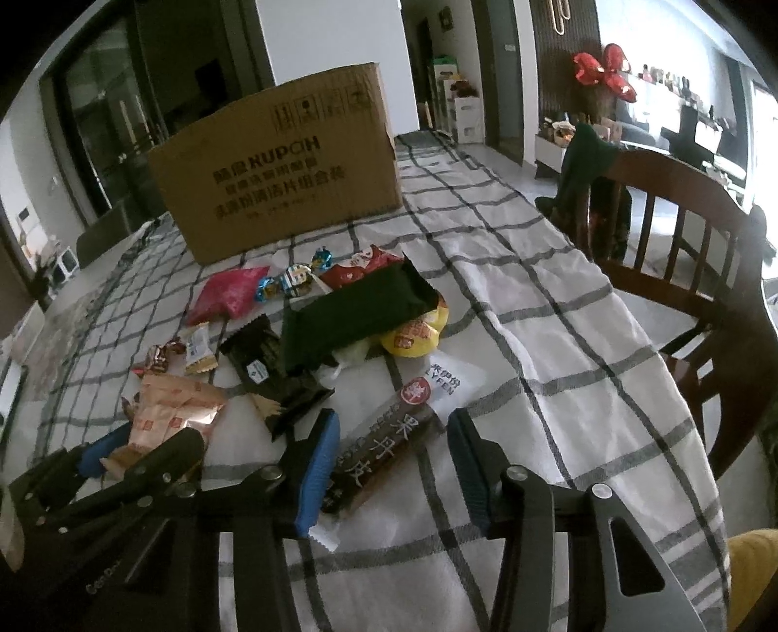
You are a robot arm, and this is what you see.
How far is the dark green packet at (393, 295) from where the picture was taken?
15.9 centimetres
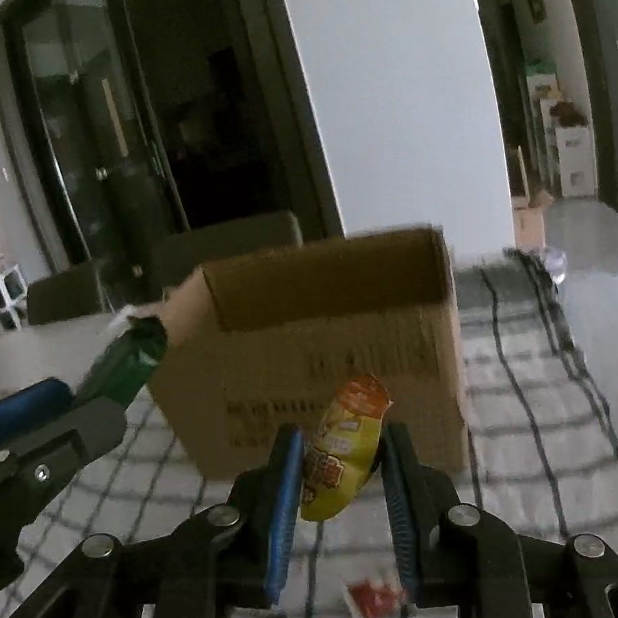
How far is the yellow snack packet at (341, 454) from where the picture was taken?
10.8 centimetres
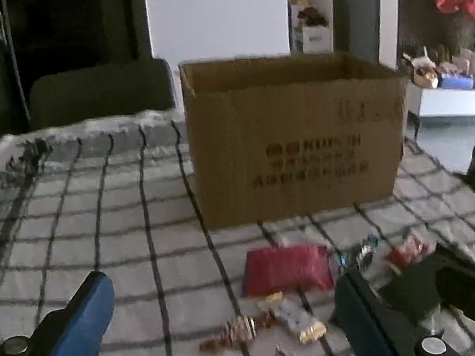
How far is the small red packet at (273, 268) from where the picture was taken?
29.3 centimetres
